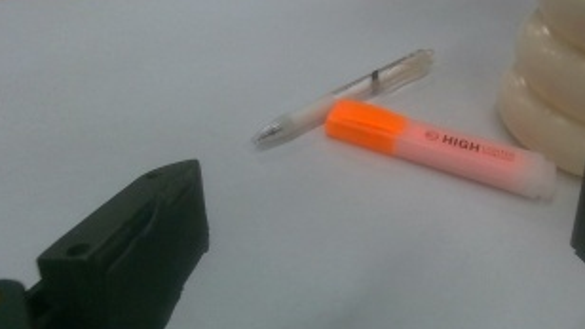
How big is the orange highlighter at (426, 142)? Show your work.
Physical size ≈ 12.1 cm
Edges: (330, 114), (556, 182)
Size in the image = √((556 − 330)² + (182 − 114)²) = 236 px
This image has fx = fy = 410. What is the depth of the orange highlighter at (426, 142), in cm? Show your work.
Distance = focal length × physical size / size in the image = 410 × 12.1 / 236 = 21.0 cm
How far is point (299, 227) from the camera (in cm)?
18.9
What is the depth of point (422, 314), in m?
0.16
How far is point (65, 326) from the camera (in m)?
0.06
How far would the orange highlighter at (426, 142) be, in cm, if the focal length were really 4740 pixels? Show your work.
Distance = focal length × physical size / size in the image = 4740 × 12.1 / 236 = 243.0 cm
